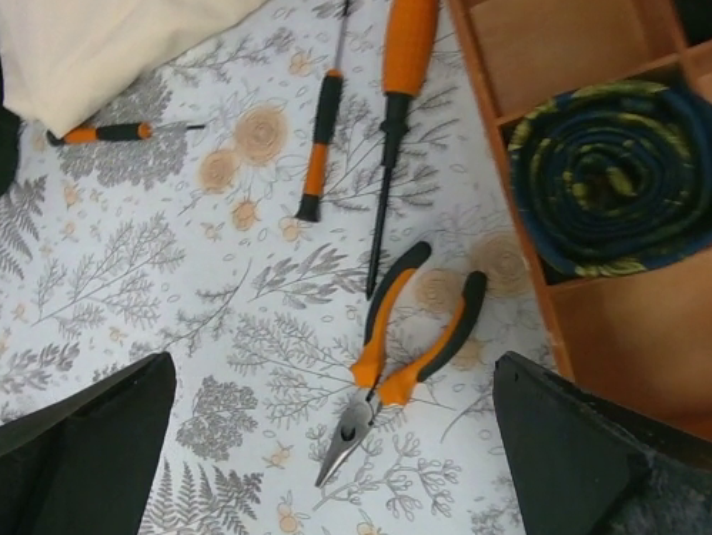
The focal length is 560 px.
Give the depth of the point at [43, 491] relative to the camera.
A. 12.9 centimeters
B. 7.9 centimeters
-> B
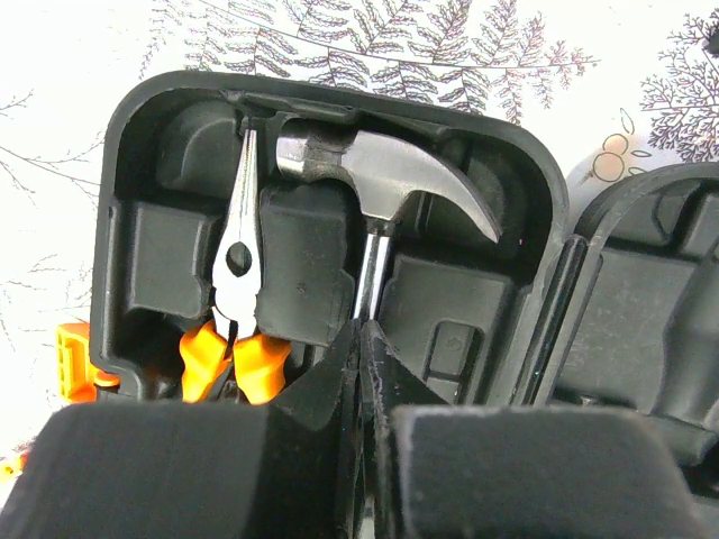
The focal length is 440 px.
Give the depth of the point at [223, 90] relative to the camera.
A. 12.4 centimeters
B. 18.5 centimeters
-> A
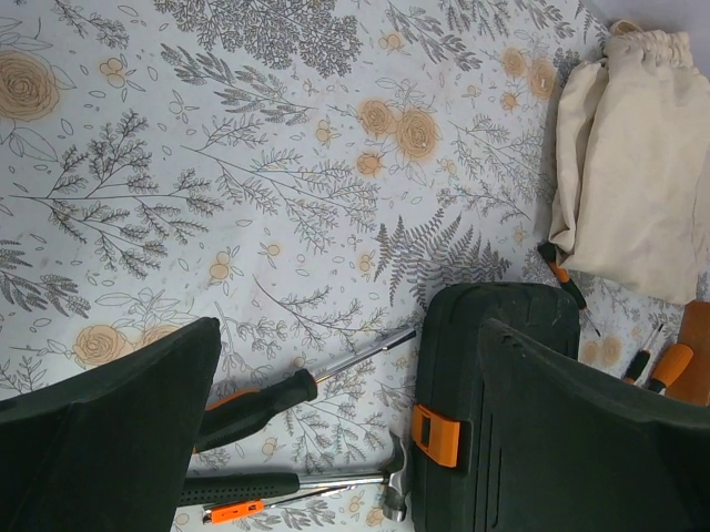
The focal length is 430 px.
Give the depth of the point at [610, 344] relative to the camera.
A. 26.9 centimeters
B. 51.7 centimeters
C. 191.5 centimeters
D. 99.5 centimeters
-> B
